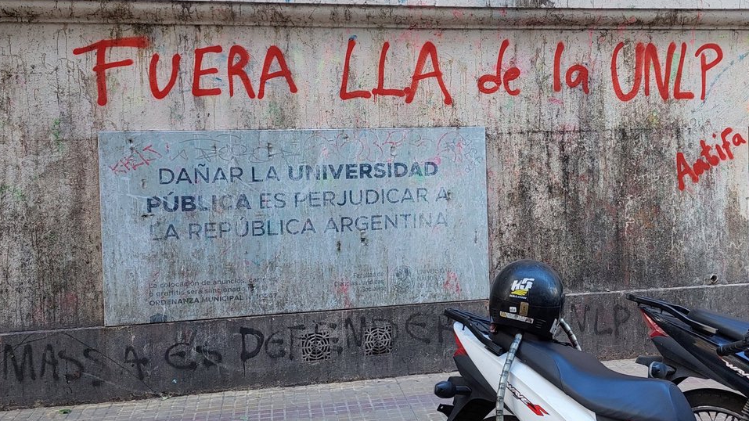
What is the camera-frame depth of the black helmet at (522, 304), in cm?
301.2
